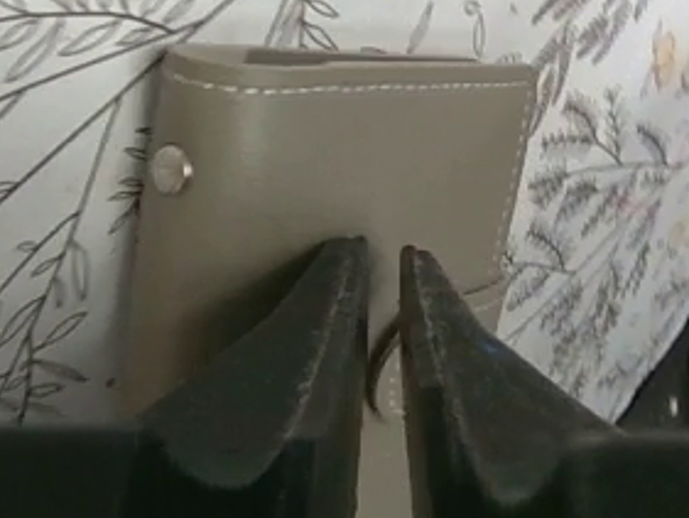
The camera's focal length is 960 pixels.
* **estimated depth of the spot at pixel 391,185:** 5.8in
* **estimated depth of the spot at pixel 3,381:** 5.2in
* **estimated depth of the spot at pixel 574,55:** 8.1in
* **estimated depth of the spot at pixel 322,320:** 4.5in
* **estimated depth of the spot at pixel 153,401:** 3.4in
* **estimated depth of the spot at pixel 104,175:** 5.1in
